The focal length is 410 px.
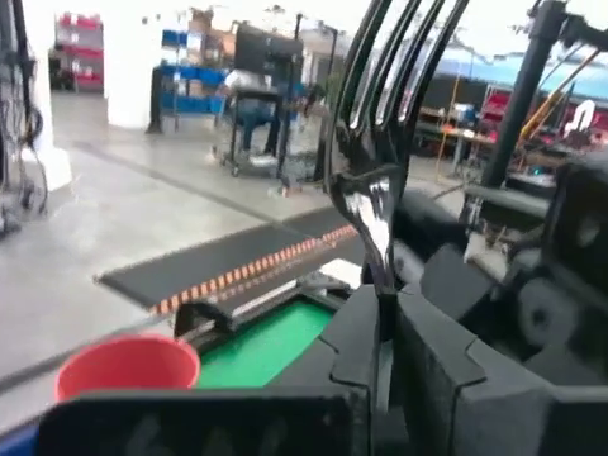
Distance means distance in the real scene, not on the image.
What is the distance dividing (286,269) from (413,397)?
2.411 m

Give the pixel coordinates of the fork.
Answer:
(376, 190)

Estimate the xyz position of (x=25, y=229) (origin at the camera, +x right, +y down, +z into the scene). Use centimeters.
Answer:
(-161.7, 1.3, 256.9)

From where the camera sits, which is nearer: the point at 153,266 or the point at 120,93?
the point at 153,266

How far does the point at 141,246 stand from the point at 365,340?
2.643 m

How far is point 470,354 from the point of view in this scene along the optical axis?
0.065 m

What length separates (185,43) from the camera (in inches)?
203.10

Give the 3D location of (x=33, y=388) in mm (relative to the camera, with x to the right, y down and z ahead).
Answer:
(-892, 534, 1448)

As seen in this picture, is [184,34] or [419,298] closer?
[419,298]

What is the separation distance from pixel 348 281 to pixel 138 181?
3.442 m

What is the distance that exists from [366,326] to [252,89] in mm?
4161

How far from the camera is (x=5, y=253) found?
2.271 m

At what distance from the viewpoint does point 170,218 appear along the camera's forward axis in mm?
2994

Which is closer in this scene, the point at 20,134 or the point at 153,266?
the point at 153,266

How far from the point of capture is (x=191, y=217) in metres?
3.072

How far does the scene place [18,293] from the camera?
6.407 feet

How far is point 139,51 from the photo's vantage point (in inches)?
198.85

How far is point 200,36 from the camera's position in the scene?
5.139 meters
